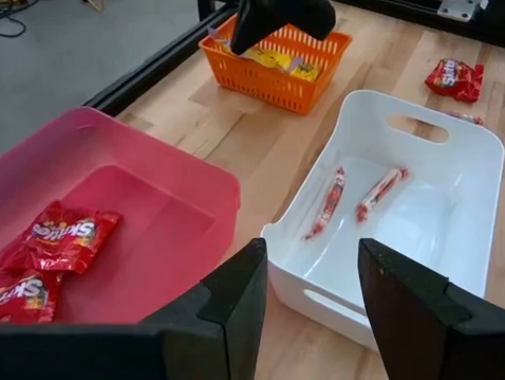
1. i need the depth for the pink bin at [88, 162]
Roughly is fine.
The camera is 13 in from the pink bin at [88, 162].
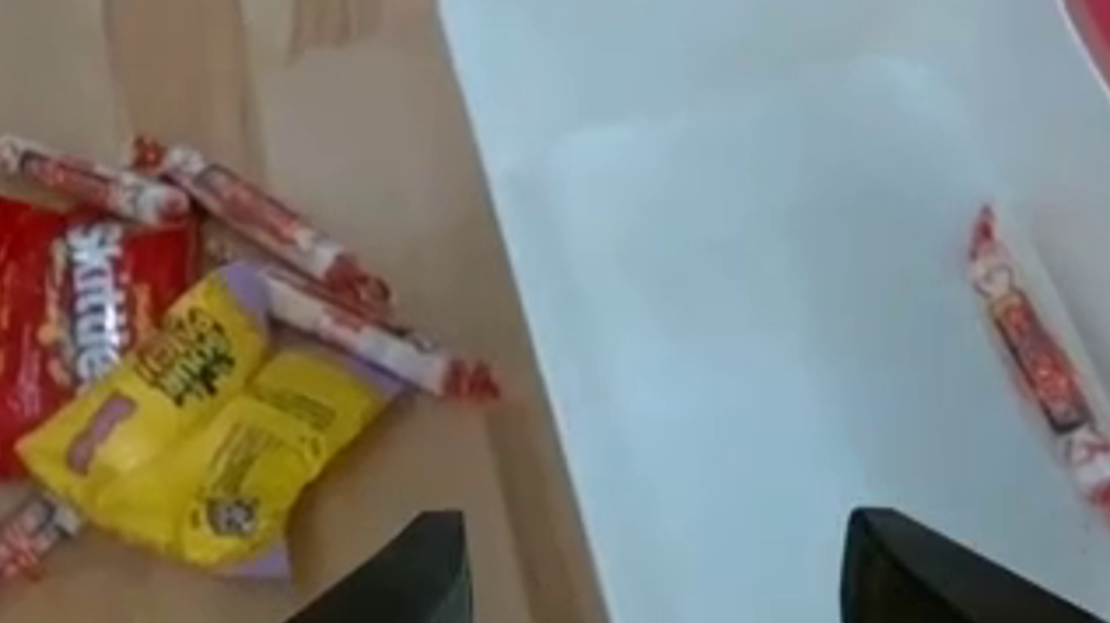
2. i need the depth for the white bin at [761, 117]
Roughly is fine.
The camera is 12 in from the white bin at [761, 117].
